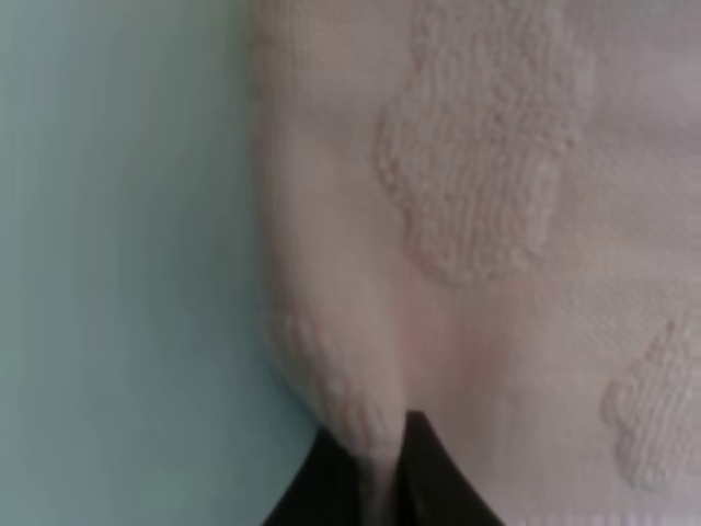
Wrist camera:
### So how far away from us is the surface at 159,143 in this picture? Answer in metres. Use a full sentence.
From the lens, the surface at 159,143 is about 0.104 m away.

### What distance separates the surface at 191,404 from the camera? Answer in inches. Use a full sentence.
Looking through the camera, the surface at 191,404 is about 4.6 in away.

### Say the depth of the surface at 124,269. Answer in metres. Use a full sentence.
From the viewpoint of this photo, the surface at 124,269 is 0.110 m away.

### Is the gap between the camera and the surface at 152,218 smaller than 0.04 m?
no

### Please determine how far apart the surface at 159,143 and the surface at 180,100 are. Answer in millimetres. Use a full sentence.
The surface at 159,143 and the surface at 180,100 are 7 mm apart.

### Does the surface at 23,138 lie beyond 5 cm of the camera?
yes

